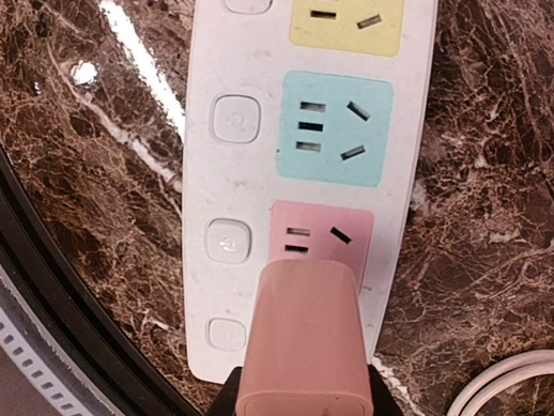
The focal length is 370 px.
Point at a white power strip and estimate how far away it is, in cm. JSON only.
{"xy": [314, 34], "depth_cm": 10.5}
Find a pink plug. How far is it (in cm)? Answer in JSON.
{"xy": [305, 398], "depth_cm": 6.1}
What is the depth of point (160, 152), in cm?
14.9
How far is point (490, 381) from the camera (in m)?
0.169
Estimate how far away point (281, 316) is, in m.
0.080
